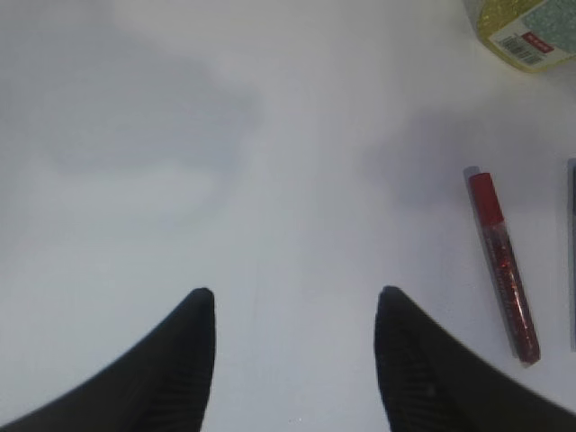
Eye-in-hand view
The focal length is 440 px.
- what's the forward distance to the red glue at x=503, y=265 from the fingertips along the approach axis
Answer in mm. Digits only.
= 148
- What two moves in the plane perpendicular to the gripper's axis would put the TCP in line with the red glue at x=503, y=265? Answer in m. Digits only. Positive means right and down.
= [0.133, 0.066]
